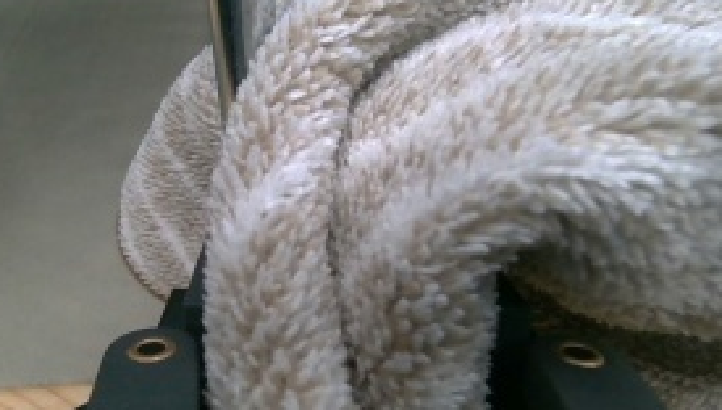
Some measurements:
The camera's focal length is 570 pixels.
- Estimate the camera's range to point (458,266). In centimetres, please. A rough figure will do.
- 7 cm
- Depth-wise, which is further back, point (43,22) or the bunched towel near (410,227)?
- Point (43,22)
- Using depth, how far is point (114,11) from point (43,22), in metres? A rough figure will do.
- 0.05 m
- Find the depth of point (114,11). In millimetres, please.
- 427 mm
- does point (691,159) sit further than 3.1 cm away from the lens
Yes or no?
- Yes
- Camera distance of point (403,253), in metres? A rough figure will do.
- 0.07 m
